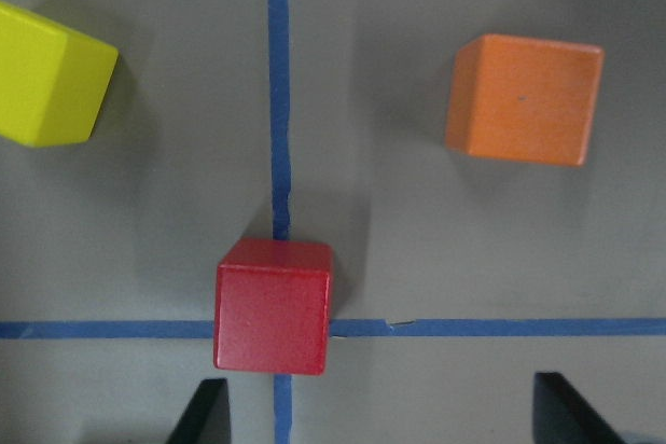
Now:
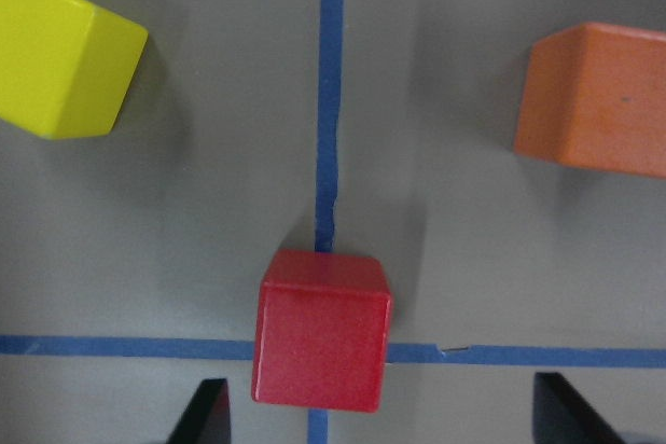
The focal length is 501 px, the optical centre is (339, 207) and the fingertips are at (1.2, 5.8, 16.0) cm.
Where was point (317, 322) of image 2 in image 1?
[267, 297]
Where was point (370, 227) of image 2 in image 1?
[321, 217]
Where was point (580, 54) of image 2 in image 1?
[481, 61]
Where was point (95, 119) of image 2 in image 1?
[73, 128]
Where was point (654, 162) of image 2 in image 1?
[550, 151]
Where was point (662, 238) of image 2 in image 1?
[580, 219]
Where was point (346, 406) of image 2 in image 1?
[295, 370]
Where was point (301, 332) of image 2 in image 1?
[253, 306]
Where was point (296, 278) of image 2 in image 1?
[249, 260]
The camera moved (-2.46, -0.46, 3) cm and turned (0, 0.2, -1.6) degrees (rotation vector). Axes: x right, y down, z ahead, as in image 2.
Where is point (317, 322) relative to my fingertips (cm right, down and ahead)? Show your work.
Same point in image 1: (267, 297)
Lens distortion: small
Without the rotation = (267, 297) rotated by (0, -0.2, 1.6) degrees = (263, 295)
Disparity in x = 263 - 317 = -54 px
Pixels from centre = 263 - 339 = -76 px
Depth = (focal length × move right - pixels from centre × move ahead) / disparity = (501 × (-2.46) - (-76) × 3) / (-54) = (-1232.46 - (-228)) / (-54) = -1004.46 / (-54) = 18.6 cm
Right of the camera = (x - centre x) × depth / focal length = (317 - 339) × 18.6 / 501 = -0.8 cm
Down from the camera = (y - centre y) × depth / focal length = (322 - 207) × 18.6 / 501 = 4.3 cm
Offset = (right, down, depth) - fingertips = (-0.8, 4.3, 18.6) - (1.2, 5.8, 16.0) = (-2.0, -1.5, 2.6) cm
If I closed now, would that point be between the fingertips? no
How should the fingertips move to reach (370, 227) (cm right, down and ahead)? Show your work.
Same point in image 1: (321, 217)
Lens distortion: small
Without the rotation = (321, 217) rotated by (0, -0.2, 1.6) degrees = (319, 216)
Disparity in x = 319 - 370 = -51 px
Pixels from centre = 319 - 339 = -20 px
Depth = (focal length × move right - pixels from centre × move ahead) / disparity = (501 × (-2.46) - (-20) × 3) / (-51) = (-1232.46 - (-60)) / (-51) = -1172.46 / (-51) = 23.0 cm
Right of the camera = (x - centre x) × depth / focal length = (370 - 339) × 23.0 / 501 = 1.4 cm
Down from the camera = (y - centre y) × depth / focal length = (227 - 207) × 23.0 / 501 = 0.9 cm
Offset = (right, down, depth) - fingertips = (1.4, 0.9, 23.0) - (1.2, 5.8, 16.0) = (0.2, -4.9, 7.0) cm
If I closed now, would that point be between the fingertips? no
